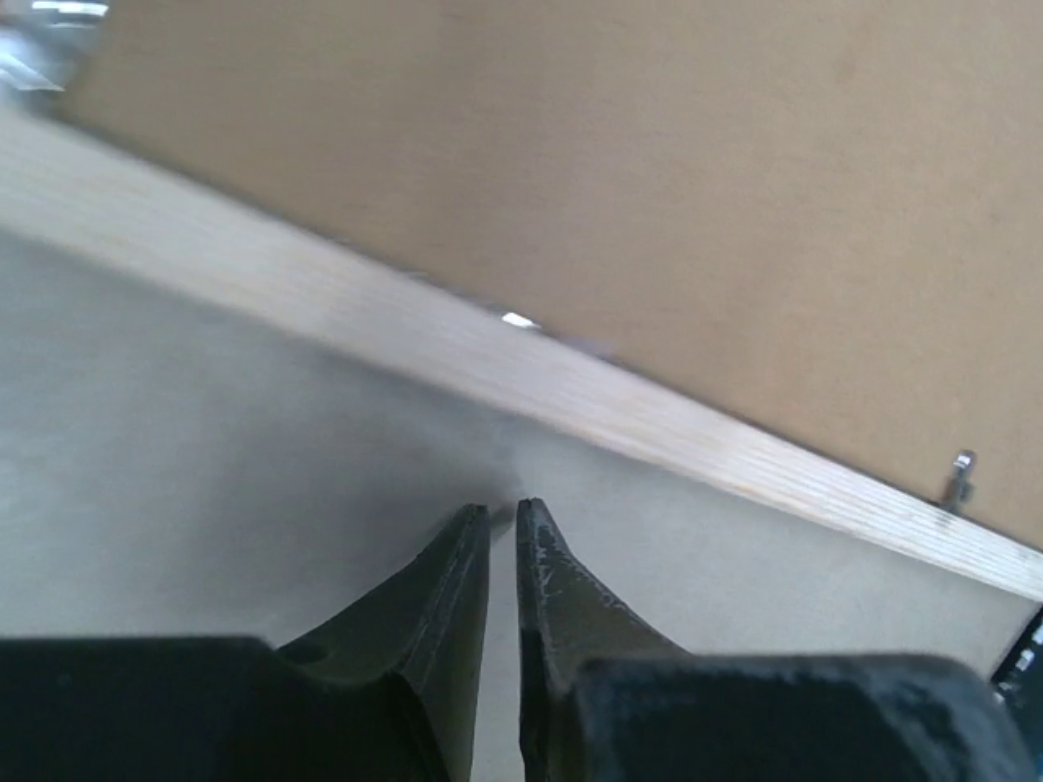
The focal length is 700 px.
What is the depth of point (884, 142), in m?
0.17
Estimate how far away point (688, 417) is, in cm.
16.2
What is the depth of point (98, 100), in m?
0.10
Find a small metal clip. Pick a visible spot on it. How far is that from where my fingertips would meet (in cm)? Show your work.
Where the fingertips would meet: at (503, 516), depth ≈ 14.8 cm
Small metal clip: at (959, 484), depth ≈ 21.7 cm
Forward = object depth - fingertip depth = 21.7 - 14.8 = 6.9 cm
Right of the fingertips ≈ 13.9 cm
Down from the fingertips ≈ 0.2 cm
Distance = sqrt(forward^2 + right^2 + down^2) = sqrt(6.9^2 + 13.9^2 + 0.2^2) = 15.5 cm
